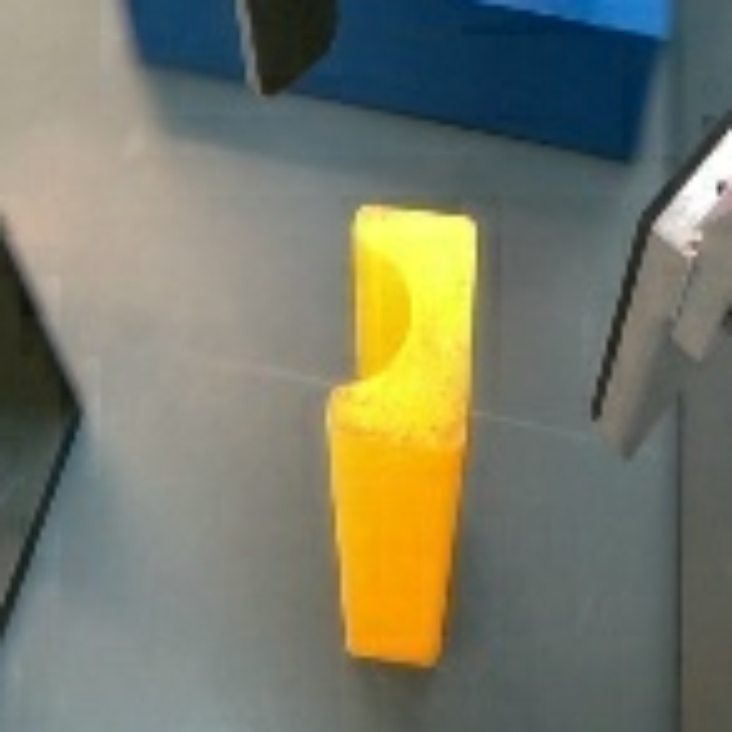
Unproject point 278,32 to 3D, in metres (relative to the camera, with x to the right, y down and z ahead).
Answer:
(-0.017, -0.049, 0.152)

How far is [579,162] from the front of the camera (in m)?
0.330

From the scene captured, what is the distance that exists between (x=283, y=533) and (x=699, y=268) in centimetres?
17.7

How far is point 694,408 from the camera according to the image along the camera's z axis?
0.262m

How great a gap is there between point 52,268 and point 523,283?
184 mm

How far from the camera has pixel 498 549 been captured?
0.255m

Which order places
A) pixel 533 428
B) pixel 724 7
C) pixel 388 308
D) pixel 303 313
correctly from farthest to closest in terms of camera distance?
pixel 724 7
pixel 303 313
pixel 533 428
pixel 388 308

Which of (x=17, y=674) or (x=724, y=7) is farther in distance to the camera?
(x=724, y=7)

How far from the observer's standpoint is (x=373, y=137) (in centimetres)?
33.9

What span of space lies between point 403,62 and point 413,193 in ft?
0.137

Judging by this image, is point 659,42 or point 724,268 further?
point 659,42

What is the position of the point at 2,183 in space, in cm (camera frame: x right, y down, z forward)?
(-15.1, -5.7, 33.2)

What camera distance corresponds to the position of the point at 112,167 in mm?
334

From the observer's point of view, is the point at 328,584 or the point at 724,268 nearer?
the point at 724,268

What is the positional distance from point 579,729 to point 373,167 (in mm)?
186

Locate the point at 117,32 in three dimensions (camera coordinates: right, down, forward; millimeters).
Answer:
(-117, -118, 373)

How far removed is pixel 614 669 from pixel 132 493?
0.531ft

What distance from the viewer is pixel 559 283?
0.302 metres

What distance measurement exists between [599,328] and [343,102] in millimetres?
137

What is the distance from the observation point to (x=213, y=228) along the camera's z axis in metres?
0.318

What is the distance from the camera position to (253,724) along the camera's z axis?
23.4 centimetres

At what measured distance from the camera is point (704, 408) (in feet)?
0.849

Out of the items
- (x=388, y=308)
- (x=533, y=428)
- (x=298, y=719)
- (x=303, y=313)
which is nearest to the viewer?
(x=388, y=308)
